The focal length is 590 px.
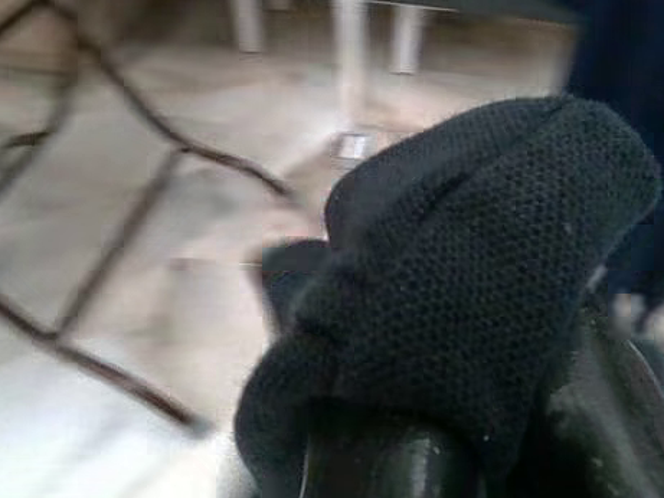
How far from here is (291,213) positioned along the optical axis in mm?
1065

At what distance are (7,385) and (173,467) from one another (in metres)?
0.28

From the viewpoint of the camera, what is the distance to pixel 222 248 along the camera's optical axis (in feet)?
3.29

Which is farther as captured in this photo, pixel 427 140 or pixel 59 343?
pixel 59 343

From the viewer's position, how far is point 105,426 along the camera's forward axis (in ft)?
2.65

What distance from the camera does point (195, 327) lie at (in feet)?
2.94

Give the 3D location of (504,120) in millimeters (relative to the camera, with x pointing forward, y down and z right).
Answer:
(65, -15, 20)

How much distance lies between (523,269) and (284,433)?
3.2cm

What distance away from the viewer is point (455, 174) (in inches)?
2.37

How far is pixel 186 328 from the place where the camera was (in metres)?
0.90

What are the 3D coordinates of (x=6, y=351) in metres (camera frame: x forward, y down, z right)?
(0.872, 0.151, -0.478)

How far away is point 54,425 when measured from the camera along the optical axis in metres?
0.81

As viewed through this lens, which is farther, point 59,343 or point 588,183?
point 59,343

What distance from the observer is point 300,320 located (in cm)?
6.4

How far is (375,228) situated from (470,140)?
1.5 centimetres

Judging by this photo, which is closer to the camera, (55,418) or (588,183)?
(588,183)

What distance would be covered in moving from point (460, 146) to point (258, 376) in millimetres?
35
